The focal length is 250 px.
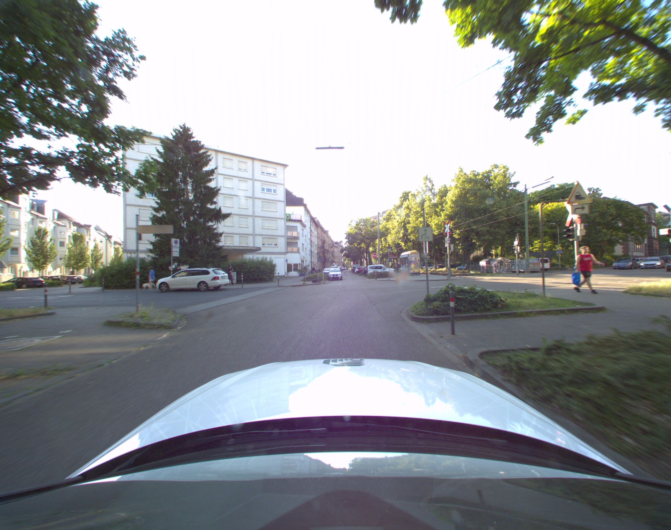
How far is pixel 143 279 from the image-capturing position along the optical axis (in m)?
20.2

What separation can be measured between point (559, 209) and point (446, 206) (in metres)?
35.1

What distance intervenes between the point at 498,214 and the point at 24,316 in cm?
3882

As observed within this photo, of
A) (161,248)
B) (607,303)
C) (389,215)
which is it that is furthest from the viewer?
(389,215)

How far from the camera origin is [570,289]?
35.9 ft

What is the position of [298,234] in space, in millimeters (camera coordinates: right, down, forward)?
(-7818, -5259, 46716)

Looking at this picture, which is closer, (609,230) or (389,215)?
(609,230)

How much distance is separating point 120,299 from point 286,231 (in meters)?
30.4

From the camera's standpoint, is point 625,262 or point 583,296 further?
point 625,262

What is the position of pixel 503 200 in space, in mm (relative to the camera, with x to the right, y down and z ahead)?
(21753, -8271, 33359)

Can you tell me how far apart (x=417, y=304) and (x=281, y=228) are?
37311 mm

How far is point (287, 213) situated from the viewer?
46.4m

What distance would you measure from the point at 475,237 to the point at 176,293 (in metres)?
33.1

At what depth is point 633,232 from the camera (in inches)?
1568

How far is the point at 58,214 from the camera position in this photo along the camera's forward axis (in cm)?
5484

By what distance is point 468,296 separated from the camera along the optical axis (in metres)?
7.12

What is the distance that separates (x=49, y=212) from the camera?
4829 centimetres

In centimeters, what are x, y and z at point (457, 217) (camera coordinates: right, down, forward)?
(1571, -605, 3371)

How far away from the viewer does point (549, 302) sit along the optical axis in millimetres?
7475

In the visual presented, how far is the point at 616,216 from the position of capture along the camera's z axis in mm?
39580

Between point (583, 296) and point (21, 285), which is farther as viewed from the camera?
point (21, 285)

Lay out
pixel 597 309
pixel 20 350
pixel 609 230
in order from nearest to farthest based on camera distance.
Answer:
1. pixel 20 350
2. pixel 597 309
3. pixel 609 230

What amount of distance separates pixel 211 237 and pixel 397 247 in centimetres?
5735
